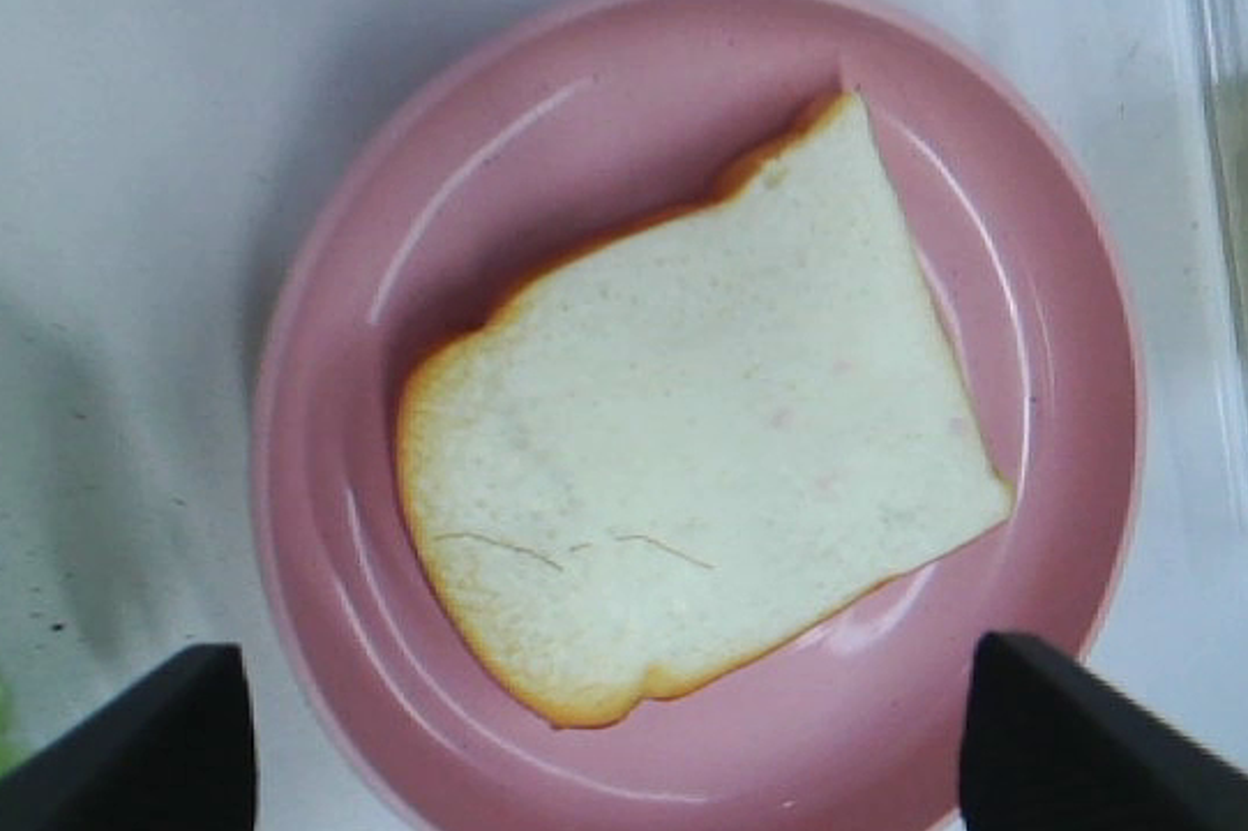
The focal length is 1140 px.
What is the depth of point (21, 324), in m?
0.234
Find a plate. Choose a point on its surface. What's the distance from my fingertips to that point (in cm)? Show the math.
Where the fingertips would meet: at (606, 719), depth ≈ 12.1 cm
Plate: at (741, 795), depth ≈ 29.1 cm
Forward = object depth − fingertip depth = 29.1 − 12.1 = 17.0 cm
Right of the fingertips ≈ 3.4 cm
Down from the fingertips ≈ 6.4 cm
Distance = √(forward² + right² + down²) = √(17.0² + 3.4² + 6.4²) = 18.5 cm
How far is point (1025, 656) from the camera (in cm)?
11.1
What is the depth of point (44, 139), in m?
0.227
